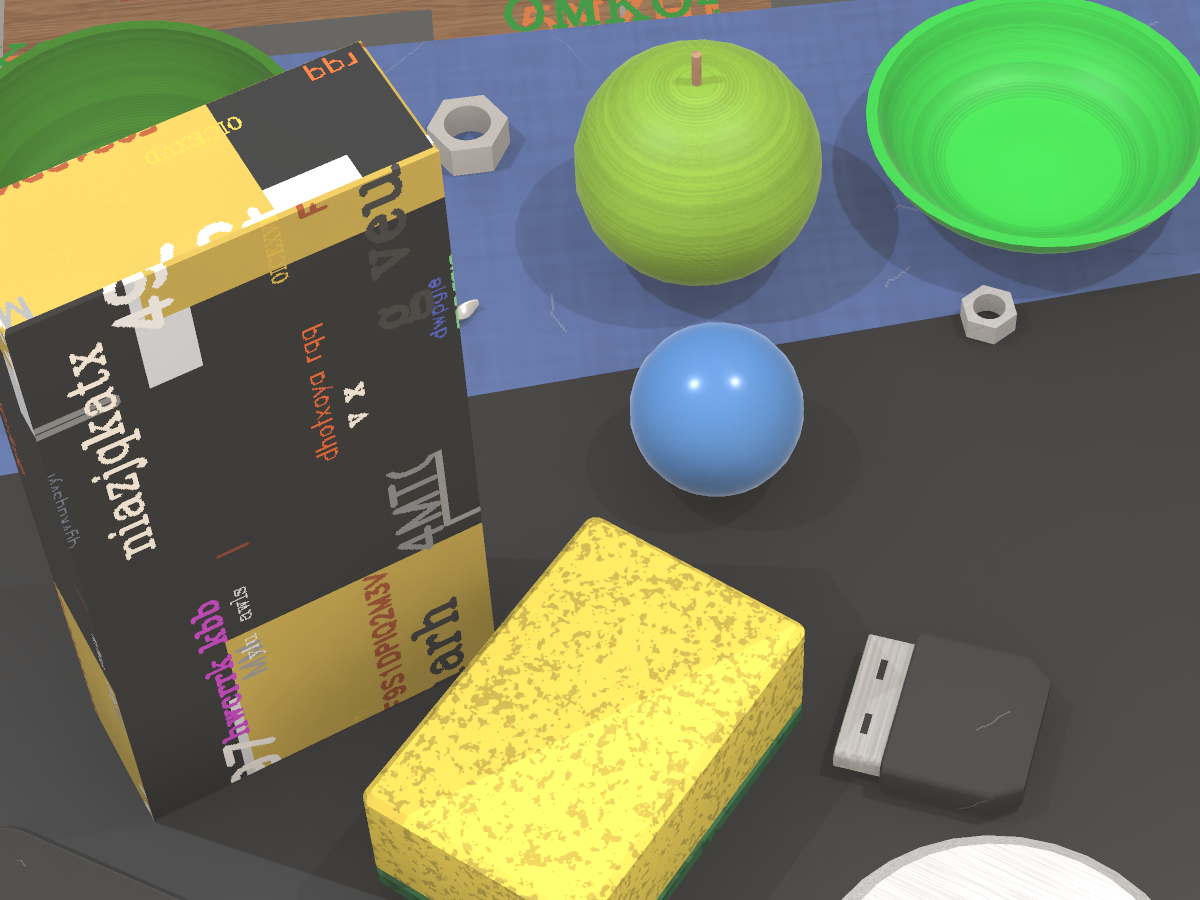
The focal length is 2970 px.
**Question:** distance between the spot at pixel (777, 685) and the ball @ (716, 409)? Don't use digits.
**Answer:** Three inches.

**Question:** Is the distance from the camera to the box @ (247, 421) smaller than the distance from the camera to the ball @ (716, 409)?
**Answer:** Yes.

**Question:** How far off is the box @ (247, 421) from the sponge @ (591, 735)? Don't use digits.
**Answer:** Four inches.

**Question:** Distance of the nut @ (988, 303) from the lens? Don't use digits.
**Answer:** Thirty inches.

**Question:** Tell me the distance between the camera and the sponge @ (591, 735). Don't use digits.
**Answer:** Twenty-six inches.

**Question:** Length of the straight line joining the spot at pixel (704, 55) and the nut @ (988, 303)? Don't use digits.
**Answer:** Four inches.

